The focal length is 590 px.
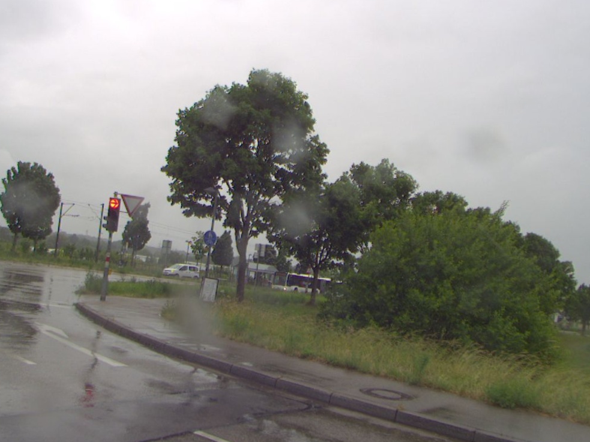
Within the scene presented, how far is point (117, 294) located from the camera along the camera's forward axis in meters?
22.9

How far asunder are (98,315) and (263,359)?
5645mm

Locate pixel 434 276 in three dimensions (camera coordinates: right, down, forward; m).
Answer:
(4.77, 1.87, 20.86)

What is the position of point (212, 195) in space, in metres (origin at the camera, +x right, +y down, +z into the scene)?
(-3.87, -1.13, 27.54)

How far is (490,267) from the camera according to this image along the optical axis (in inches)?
819

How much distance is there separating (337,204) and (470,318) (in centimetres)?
1241

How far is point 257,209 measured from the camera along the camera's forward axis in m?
26.5

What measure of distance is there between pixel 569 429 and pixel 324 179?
1869 centimetres

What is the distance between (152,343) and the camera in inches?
449

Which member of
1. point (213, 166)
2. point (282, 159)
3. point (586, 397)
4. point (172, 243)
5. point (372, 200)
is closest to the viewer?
point (586, 397)

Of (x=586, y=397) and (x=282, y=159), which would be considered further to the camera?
(x=282, y=159)

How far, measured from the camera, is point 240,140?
24.3m

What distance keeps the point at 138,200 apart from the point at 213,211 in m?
6.91

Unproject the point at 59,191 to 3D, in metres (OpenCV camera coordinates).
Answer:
(-23.42, -2.89, 57.52)

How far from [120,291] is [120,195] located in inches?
208

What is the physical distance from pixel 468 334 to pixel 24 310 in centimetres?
1337

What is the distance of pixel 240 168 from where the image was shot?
24.2 m

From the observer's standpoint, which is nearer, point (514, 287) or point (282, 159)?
point (514, 287)

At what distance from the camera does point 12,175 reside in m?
56.1

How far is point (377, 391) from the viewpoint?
887 centimetres

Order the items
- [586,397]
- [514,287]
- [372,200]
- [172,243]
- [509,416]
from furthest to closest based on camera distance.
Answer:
[172,243] > [372,200] > [514,287] > [586,397] > [509,416]

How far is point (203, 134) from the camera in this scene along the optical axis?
2382cm
